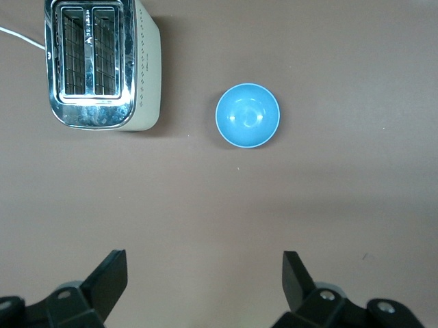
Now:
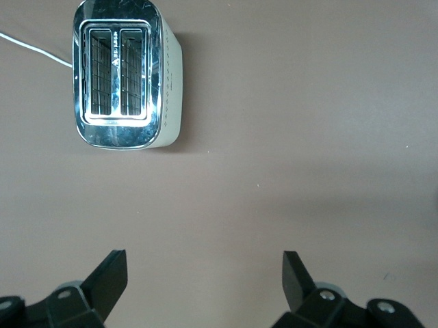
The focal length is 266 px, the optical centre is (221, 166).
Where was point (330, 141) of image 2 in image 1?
[308, 124]
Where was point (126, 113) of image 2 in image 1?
[102, 93]
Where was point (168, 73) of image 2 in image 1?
[142, 53]
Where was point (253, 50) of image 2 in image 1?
[231, 34]
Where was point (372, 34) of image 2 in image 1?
[348, 17]
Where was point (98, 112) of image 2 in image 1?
[74, 92]
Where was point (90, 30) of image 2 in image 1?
[62, 8]
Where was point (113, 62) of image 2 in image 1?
[86, 41]
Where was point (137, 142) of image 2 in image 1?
[111, 121]
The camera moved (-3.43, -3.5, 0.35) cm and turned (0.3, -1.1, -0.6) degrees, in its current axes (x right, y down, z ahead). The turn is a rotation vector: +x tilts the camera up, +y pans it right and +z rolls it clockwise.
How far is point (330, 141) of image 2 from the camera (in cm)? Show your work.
Same point in image 1: (308, 124)
Lens distortion: small
With the camera's turn undone = (308, 124) rotated by (-0.3, 1.1, 0.6) degrees = (314, 126)
Shift in x = 314 − 330 = -16 px
Pixels from centre = 314 − 221 = 93 px
Depth = (focal length × move right − pixels from centre × move ahead) / shift = (266 × (-3.43) − 93 × 0.35) / (-16) = (-912.38 − 32.55) / (-16) = -944.93 / (-16) = 59.1 cm
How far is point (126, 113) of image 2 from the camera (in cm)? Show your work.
Same point in image 1: (102, 93)
Lens distortion: small
With the camera's turn undone = (102, 93) rotated by (-0.3, 1.1, 0.6) degrees = (109, 94)
Shift in y = 94 − 113 = -19 px
Pixels from centre = 94 − 166 = -72 px
Depth = (focal length × move down − pixels from centre × move ahead) / shift = (266 × (-3.5) − (-72) × 0.35) / (-19) = (-931 − (-25.2)) / (-19) = -905.8 / (-19) = 47.7 cm
